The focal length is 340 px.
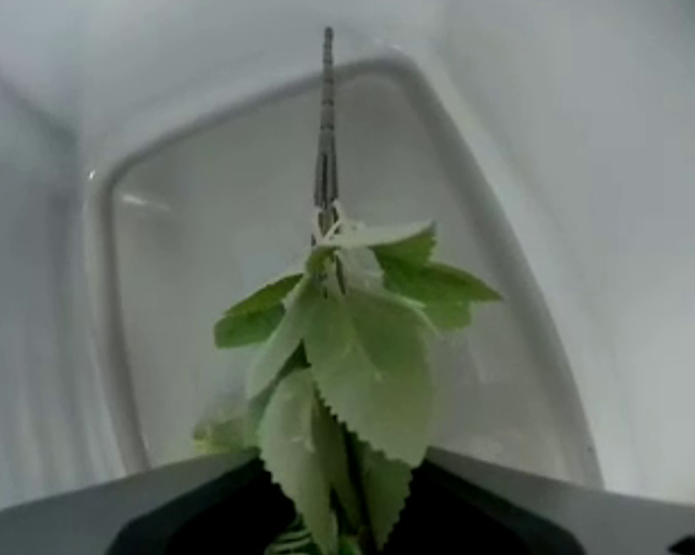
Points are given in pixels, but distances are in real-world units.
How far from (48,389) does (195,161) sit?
0.31 m

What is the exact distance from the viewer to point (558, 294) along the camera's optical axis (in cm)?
29.5

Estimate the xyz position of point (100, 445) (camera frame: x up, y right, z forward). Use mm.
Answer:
(-180, -265, 293)

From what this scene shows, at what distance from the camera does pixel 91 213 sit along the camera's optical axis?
1.178 ft

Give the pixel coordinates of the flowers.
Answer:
(350,357)

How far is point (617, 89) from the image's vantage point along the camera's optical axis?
203mm

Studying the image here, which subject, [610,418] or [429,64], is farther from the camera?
[429,64]

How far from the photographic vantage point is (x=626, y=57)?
18.8cm

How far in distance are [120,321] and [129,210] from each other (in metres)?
0.13

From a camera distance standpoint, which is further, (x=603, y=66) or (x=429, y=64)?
(x=429, y=64)

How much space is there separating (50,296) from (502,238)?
1.650 feet

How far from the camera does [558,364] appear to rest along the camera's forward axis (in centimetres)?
28.4

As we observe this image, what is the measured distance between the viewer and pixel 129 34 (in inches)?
11.46

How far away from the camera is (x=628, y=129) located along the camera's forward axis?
0.685 feet

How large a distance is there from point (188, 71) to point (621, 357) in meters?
0.56

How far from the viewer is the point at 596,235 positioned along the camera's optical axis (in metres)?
0.27

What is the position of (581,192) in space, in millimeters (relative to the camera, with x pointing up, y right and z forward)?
(79, 215, 276)
